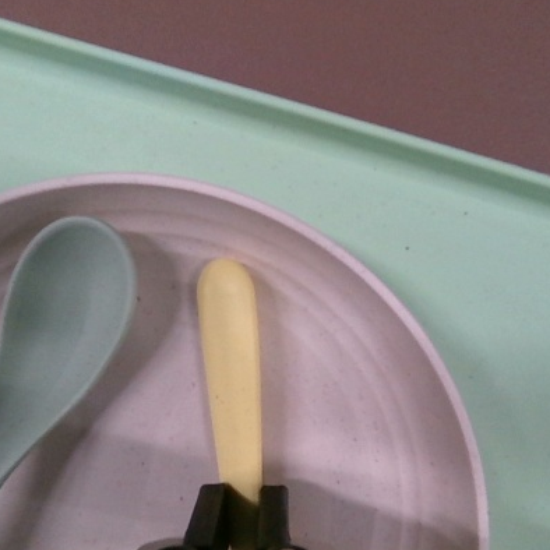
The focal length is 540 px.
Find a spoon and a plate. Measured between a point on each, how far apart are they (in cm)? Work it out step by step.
Spoon: at (225, 289), depth ≈ 15.8 cm
Plate: at (367, 432), depth ≈ 16.7 cm
Gap across the image ≈ 6.1 cm
Depth gap = 16.7 − 15.8 = 0.9 cm
Distance = √(gap across the image² + depth gap²) = √(6.1² + 0.9²) = 6.2 cm
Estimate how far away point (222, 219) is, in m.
0.155
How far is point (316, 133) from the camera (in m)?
0.165
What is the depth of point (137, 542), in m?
0.173
